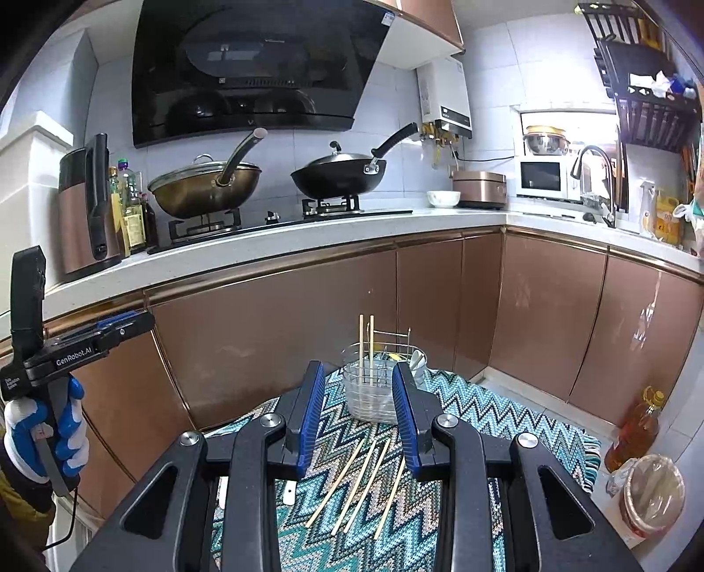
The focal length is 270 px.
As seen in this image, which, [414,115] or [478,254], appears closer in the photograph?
[478,254]

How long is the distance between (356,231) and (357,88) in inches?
29.81

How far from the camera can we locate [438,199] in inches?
50.56

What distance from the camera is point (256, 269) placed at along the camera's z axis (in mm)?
481

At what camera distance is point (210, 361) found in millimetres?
469

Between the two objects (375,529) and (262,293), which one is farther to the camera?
(262,293)

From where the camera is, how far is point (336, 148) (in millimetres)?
806

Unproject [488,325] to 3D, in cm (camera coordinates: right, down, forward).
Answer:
(56.3, 11.2, 108.1)

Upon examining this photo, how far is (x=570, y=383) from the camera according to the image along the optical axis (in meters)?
0.83

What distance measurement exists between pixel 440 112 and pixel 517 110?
0.53 metres

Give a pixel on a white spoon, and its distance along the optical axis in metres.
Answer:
[420,362], 0.434 metres

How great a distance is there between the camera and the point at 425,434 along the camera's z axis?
75 millimetres

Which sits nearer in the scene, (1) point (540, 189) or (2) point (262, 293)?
(2) point (262, 293)

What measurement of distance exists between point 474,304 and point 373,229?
0.57 metres

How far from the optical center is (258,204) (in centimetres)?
98.1

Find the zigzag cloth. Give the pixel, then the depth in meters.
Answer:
(484, 405), 0.483 meters

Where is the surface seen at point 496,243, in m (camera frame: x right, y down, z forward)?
(0.549, -0.226, 0.961)

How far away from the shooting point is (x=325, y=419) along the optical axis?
0.49 m

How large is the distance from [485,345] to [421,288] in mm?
590

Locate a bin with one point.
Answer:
(651, 497)

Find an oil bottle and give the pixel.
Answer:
(636, 429)
